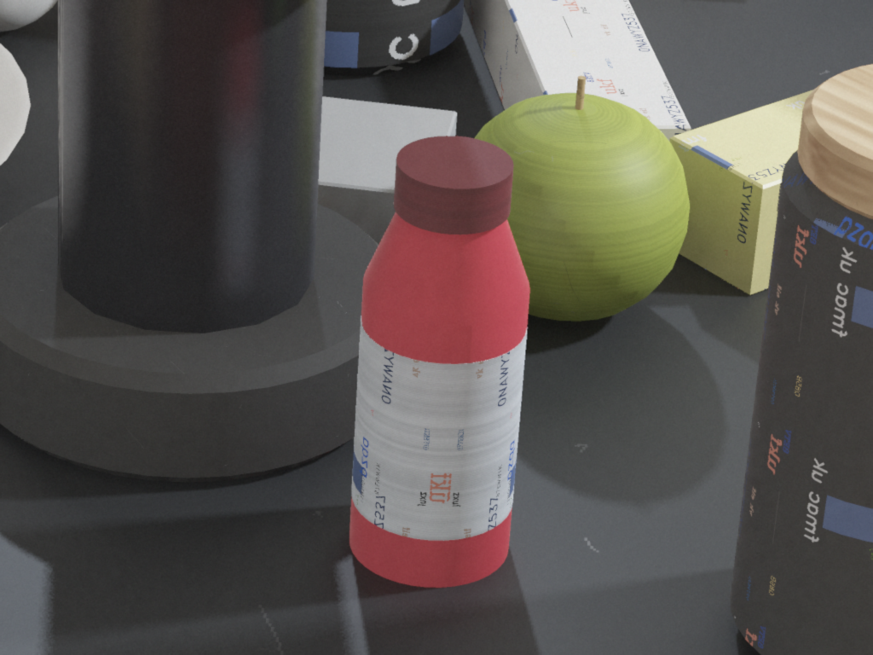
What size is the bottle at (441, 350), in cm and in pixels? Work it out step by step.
Real size ~ 12.1 cm
Edge pixels: (424, 586), (457, 137)
Apparent size = sqrt((457 - 424)**2 + (586 - 137)**2) = 450 px
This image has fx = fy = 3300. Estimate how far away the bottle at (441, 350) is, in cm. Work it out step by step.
Depth = focal length * real size / apparent size = 3300 * 12.1 / 450 = 88.7 cm
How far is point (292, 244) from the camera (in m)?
0.923
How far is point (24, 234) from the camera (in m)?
0.962
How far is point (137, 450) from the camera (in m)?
0.906
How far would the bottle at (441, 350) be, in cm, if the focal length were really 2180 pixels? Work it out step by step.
Depth = focal length * real size / apparent size = 2180 * 12.1 / 450 = 58.6 cm
